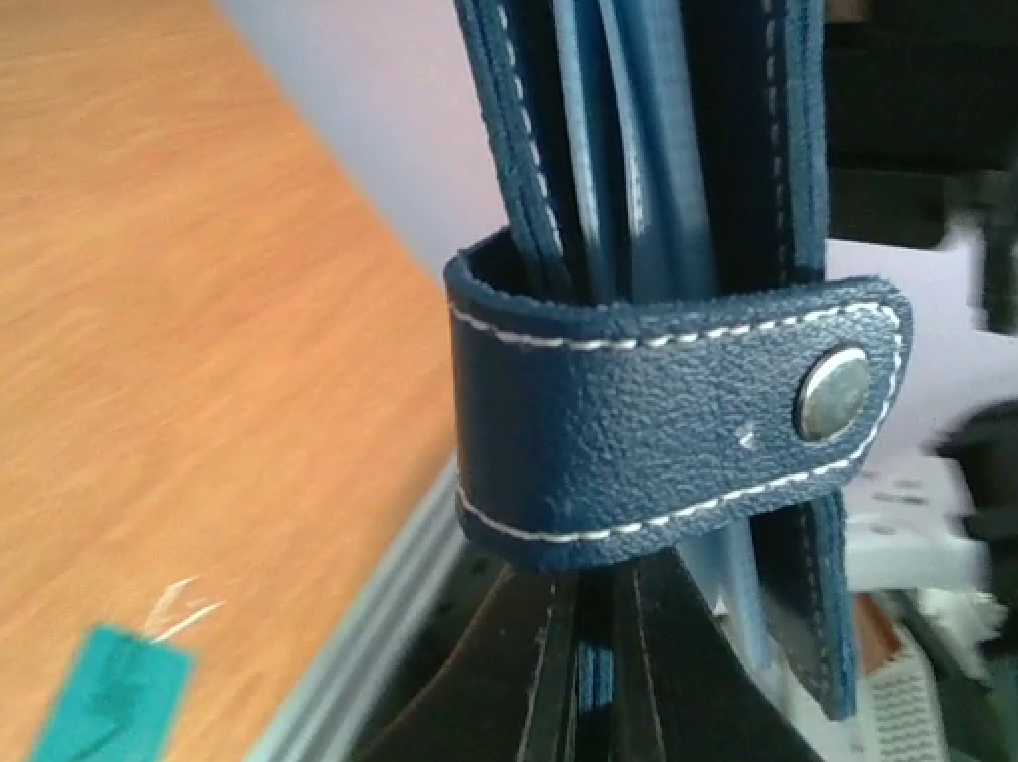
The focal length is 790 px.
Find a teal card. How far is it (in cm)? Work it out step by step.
Position in the image: (115, 712)
Endpoints: (62, 695), (167, 734)
Apparent size = sqrt((167 - 62)^2 + (734 - 695)^2) = 112 px
True size: about 5.1 cm
Depth = focal length * true size / apparent size = 790 * 5.1 / 112 = 36.0 cm
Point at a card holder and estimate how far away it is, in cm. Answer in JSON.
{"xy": [624, 429], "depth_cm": 6.4}
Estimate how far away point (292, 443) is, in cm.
50.8
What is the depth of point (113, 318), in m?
0.452
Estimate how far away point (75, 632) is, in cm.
36.2
